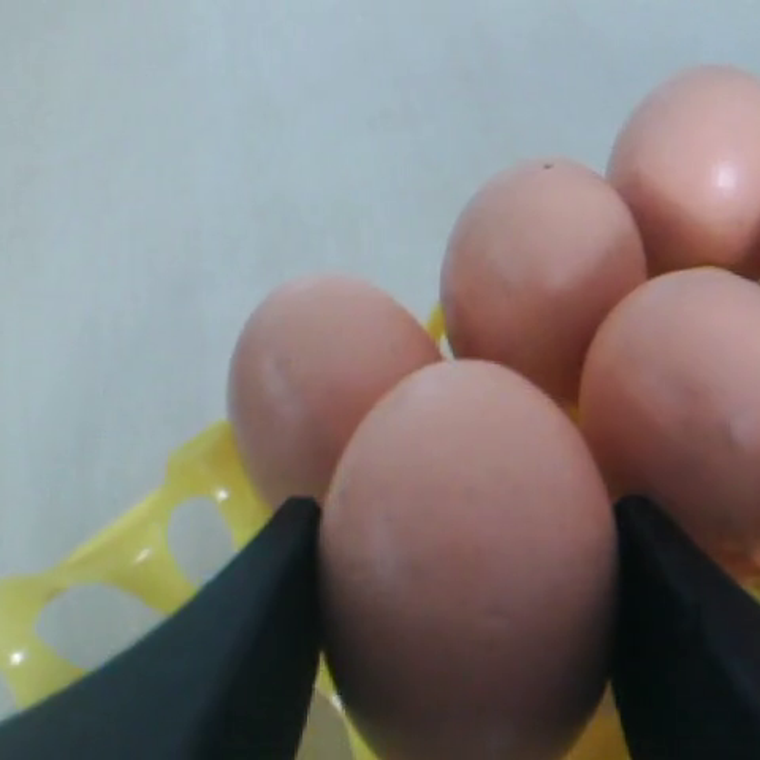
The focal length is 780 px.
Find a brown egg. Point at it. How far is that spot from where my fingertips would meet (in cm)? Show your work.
Where the fingertips would meet: at (469, 556), depth ≈ 12.0 cm
Brown egg: at (469, 526), depth ≈ 9.4 cm
Forward = object depth − fingertip depth = 9.4 − 12.0 = -2.6 cm
Right of the fingertips ≈ 0.0 cm
Down from the fingertips ≈ -1.0 cm
Distance = √(forward² + right² + down²) = √((-2.6)² + 0.0² + (-1.0)²) = 2.8 cm
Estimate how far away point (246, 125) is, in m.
0.34
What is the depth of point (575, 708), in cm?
9.8
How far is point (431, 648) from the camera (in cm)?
9.3
